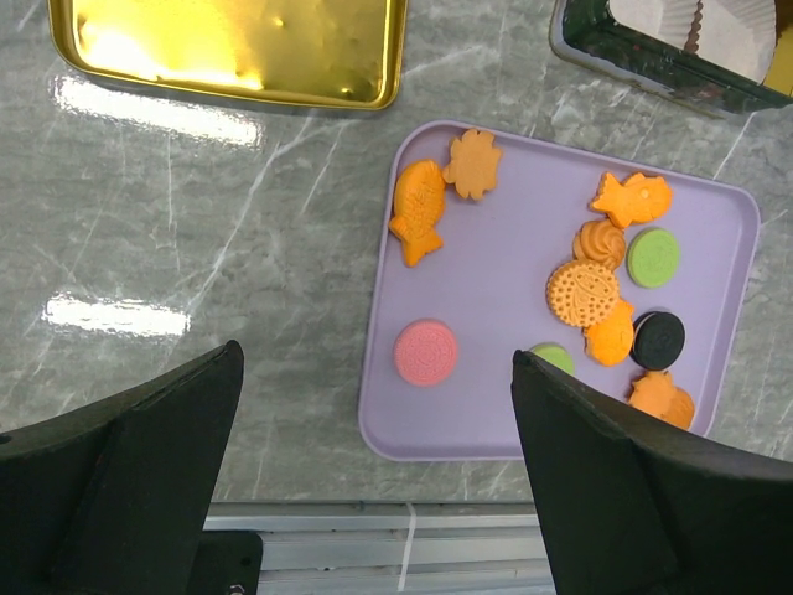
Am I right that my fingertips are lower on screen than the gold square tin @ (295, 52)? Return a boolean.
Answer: True
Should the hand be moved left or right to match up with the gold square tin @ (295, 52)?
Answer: Left
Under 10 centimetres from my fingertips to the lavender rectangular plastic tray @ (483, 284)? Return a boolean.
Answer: False
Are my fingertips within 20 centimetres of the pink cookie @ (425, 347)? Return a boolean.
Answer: True
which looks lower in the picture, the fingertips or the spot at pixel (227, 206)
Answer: The fingertips
